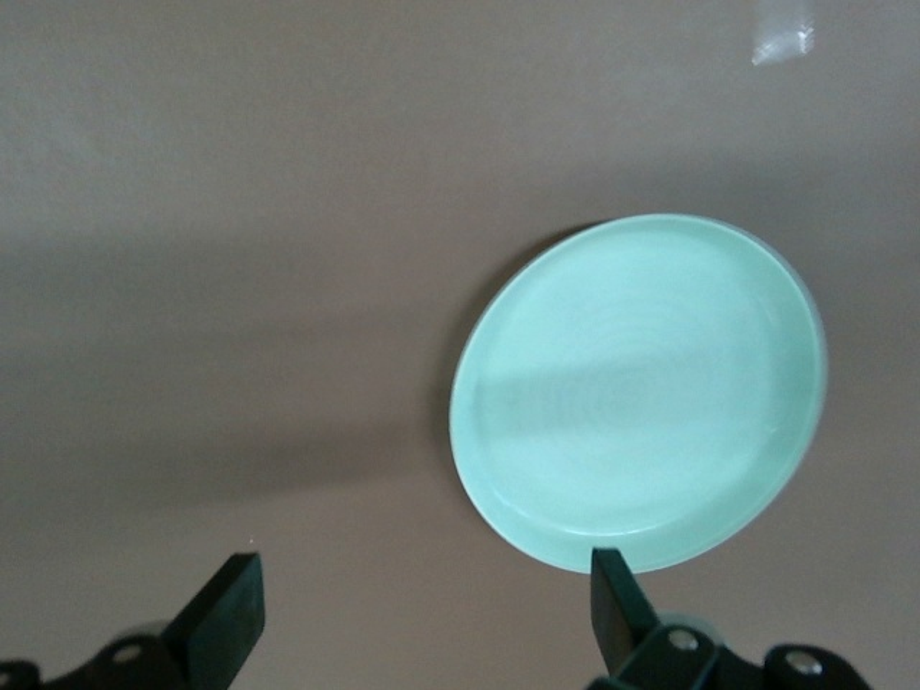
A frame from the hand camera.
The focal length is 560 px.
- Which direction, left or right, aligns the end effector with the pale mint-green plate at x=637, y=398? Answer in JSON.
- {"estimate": "right"}
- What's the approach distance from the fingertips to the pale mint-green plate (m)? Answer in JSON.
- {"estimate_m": 0.117}
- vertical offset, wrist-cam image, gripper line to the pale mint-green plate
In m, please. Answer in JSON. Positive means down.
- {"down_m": -0.028}
